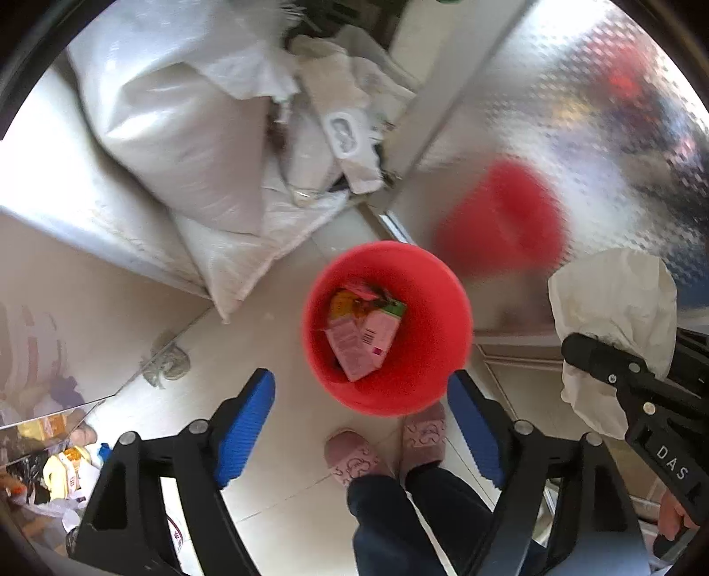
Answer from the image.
Q: What's the distance to the red bin from the camera position in m?
A: Roughly 0.396 m from the viewpoint.
Q: Give a pixel on a pink carton, and its distance along the optical axis in m.
A: 368,340, 0.475 m
